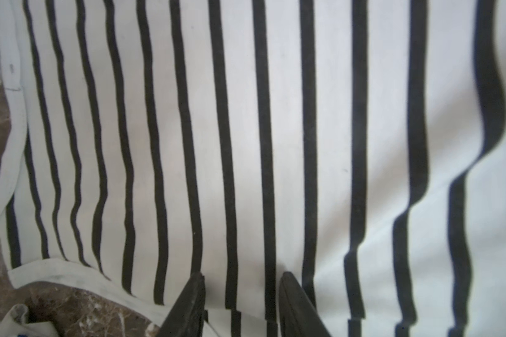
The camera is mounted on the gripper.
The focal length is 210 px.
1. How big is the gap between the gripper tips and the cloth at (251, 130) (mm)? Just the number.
65
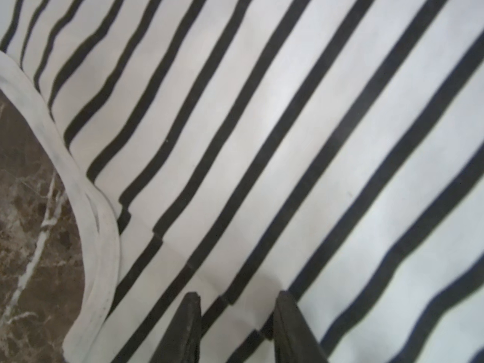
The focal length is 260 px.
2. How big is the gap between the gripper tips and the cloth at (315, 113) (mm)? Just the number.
72
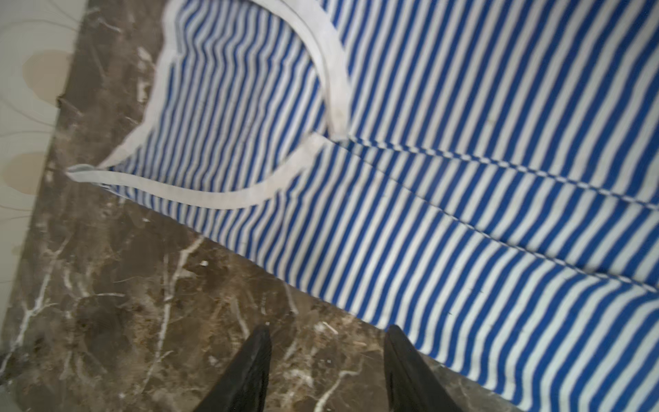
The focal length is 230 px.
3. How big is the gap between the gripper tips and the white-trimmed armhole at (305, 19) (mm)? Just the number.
174
